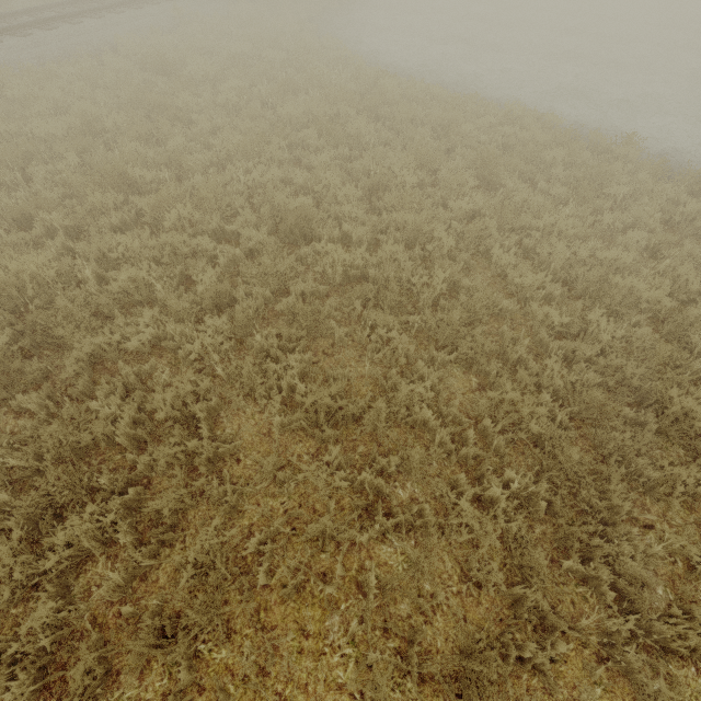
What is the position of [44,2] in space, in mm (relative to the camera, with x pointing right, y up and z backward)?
(-13027, 14798, -14914)

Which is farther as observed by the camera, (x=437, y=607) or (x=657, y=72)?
(x=657, y=72)

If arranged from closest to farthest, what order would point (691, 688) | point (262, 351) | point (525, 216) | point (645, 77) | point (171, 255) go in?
point (691, 688) < point (262, 351) < point (171, 255) < point (525, 216) < point (645, 77)

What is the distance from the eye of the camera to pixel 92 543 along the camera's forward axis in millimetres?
3213

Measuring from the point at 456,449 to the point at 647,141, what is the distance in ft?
37.9

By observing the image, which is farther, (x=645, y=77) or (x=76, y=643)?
(x=645, y=77)

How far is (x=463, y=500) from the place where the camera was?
3.33 m

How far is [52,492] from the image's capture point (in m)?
3.27

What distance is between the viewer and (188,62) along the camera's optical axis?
10.7 meters

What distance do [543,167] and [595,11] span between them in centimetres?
2446

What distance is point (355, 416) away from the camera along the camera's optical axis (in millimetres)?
4172

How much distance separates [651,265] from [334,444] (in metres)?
6.41

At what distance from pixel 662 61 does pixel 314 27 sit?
15.1 metres

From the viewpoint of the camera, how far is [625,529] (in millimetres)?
3242

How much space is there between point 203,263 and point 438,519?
4740 millimetres

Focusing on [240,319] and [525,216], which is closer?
[240,319]

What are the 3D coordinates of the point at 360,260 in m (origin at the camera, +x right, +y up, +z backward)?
(0.16, 1.39, -5.38)

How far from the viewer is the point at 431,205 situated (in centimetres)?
667

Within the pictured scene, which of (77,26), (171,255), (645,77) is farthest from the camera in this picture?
(645,77)

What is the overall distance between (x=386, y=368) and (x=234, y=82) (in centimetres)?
972

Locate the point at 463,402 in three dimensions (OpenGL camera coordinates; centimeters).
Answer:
(145, -67, -449)

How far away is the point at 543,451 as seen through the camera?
3.84 metres

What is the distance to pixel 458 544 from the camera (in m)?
3.51
